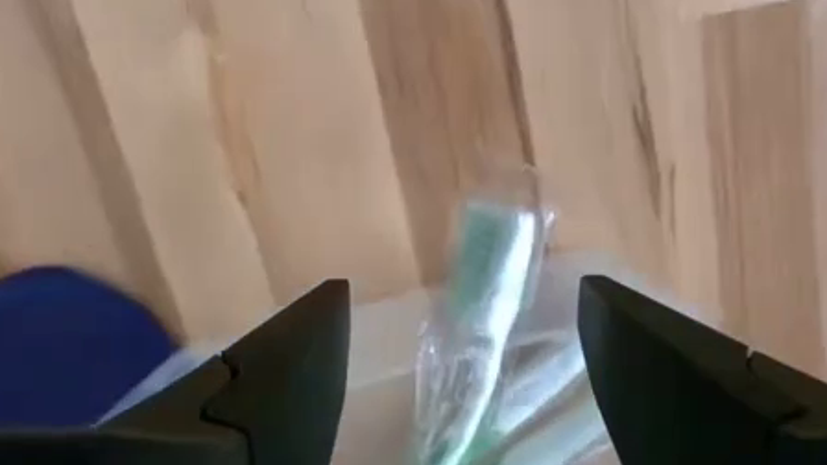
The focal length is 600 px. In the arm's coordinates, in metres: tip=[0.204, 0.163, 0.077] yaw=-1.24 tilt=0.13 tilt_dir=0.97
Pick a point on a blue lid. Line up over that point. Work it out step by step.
Blue lid: pixel (19, 347)
Where the gripper would land: (472, 179)
Offset right in the picture ≈ -0.158 m
Offset up in the picture ≈ -0.061 m
Picture right, in the arm's axes = (cos(yaw), sin(yaw)) = (cos(-1.24), sin(-1.24)) = (0.325, -0.946)
Picture up, in the arm's axes = (-sin(yaw), cos(yaw)) = (0.946, 0.325)
Move = offset right × picture right + offset up × picture up = -0.158 × (0.325, -0.946) + (-0.061) × (0.946, 0.325) = (-0.109, 0.130) m
New position = tip + move = (0.204, 0.163) + (-0.109, 0.130) = (0.095, 0.293) m
Distance to move = √((-0.109)² + 0.130²) = 0.170 m
Lined up already (within 0.02 m)? 0.170 ≥ 0.02, so no
